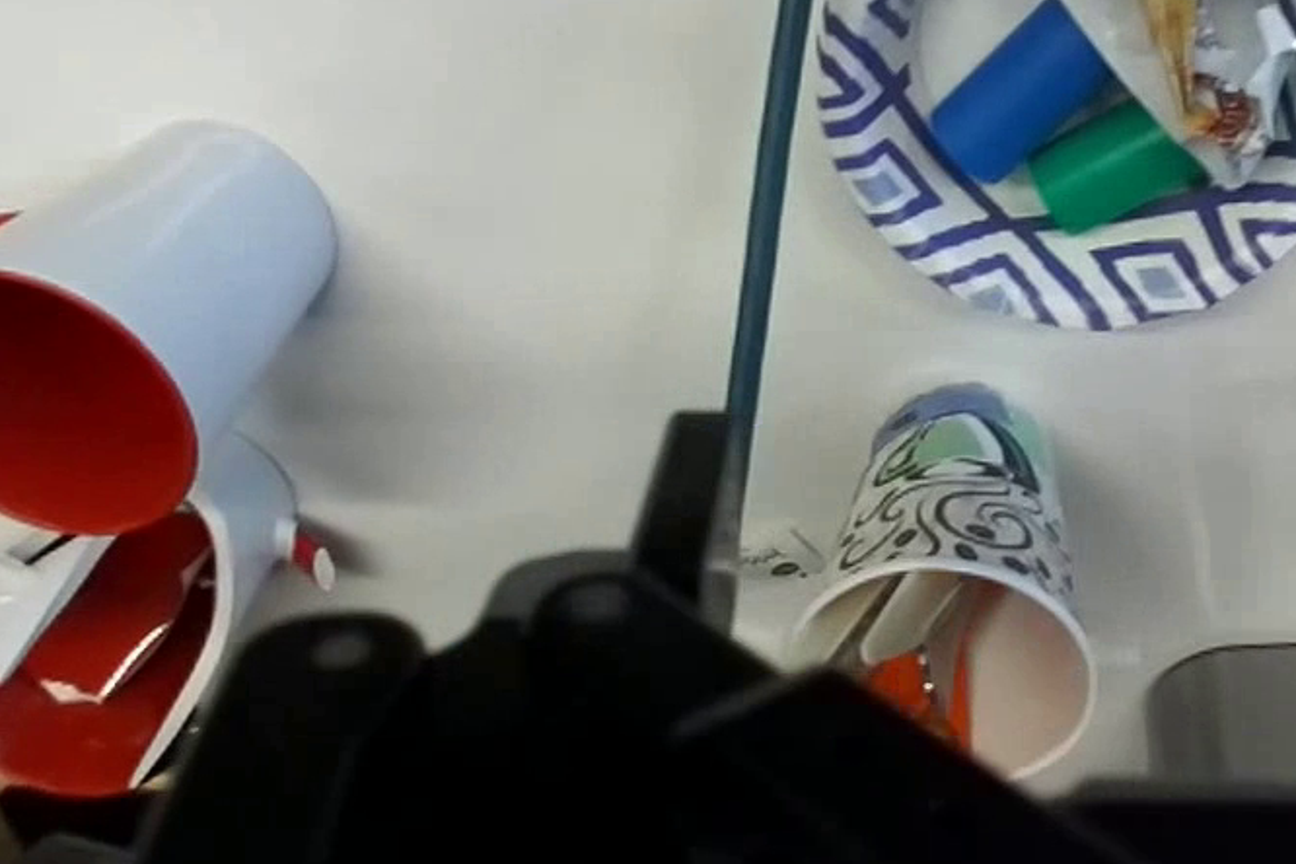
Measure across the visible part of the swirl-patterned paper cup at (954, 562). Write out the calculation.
True size ≈ 7.1 cm
Endpoints: (849, 519), (1075, 613)
Size in pixels = sqrt((1075 - 849)^2 + (613 - 519)^2) = 245 px
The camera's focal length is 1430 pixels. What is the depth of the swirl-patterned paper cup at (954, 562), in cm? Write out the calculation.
Depth = focal length * true size / size in pixels = 1430 * 7.1 / 245 = 41.4 cm
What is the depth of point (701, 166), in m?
0.449
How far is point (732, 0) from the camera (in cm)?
41.8
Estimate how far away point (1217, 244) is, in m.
0.412
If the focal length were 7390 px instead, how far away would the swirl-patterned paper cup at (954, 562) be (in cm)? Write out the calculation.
Depth = focal length * true size / size in pixels = 7390 * 7.1 / 245 = 214.2 cm
